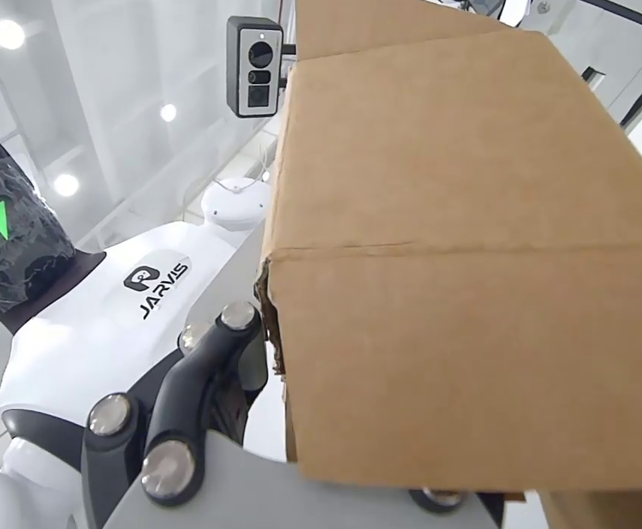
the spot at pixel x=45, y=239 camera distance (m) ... 0.4
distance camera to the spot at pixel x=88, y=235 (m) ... 4.3
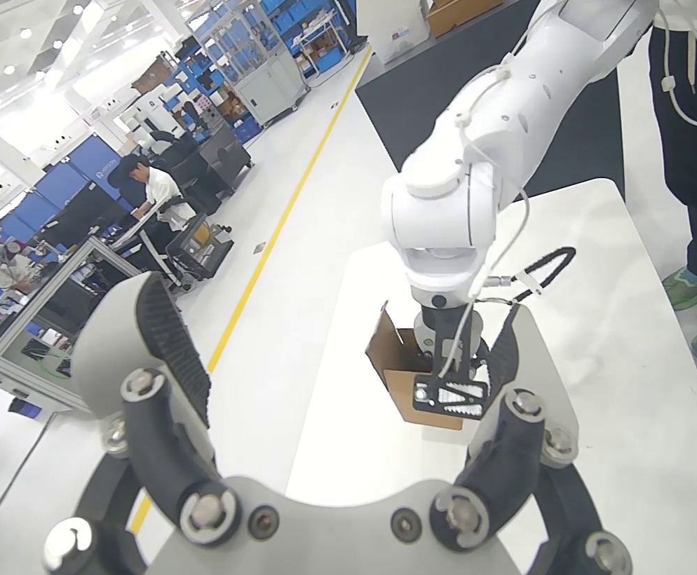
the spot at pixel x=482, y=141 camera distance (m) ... 0.3
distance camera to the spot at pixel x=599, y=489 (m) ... 0.4
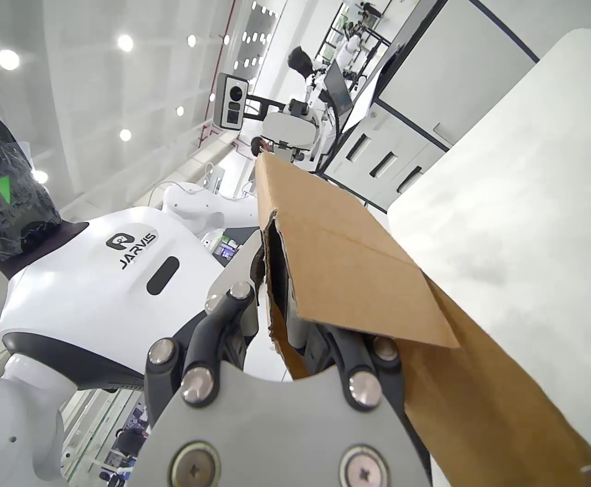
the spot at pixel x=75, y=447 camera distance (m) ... 3.5
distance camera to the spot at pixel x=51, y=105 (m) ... 2.9
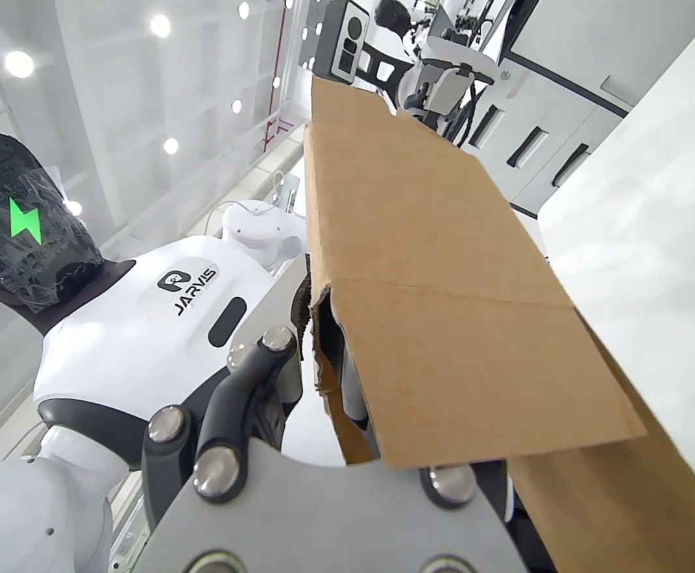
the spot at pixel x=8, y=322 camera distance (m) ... 3.1
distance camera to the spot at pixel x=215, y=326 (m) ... 0.4
